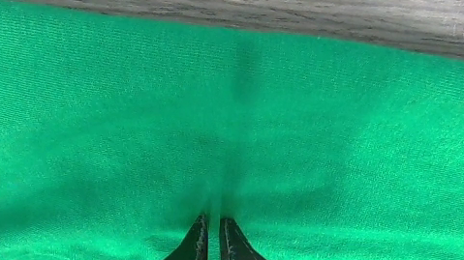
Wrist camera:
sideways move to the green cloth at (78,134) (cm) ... left by 4.8
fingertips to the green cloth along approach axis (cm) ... 1.7
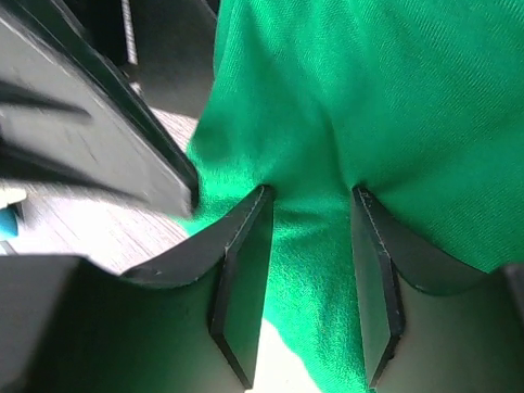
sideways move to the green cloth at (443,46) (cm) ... right by 3.6
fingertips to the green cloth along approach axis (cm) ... 1.0
